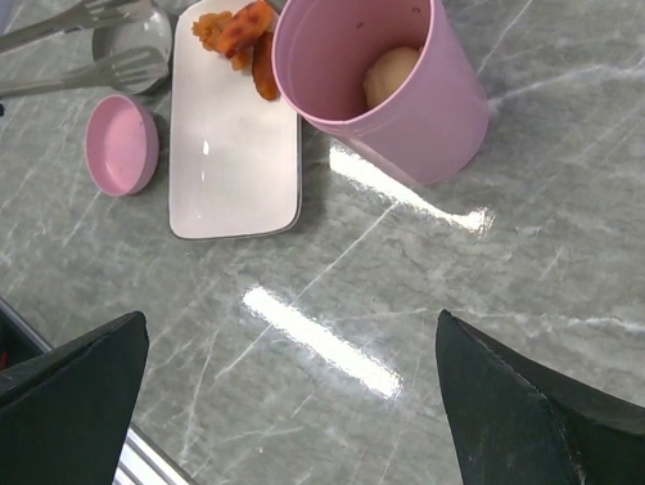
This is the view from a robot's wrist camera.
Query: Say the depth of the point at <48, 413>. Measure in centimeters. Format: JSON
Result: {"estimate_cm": 9.1}
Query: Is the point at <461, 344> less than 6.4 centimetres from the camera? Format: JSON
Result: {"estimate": false}
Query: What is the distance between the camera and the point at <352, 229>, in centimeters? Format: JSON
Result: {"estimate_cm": 45.1}
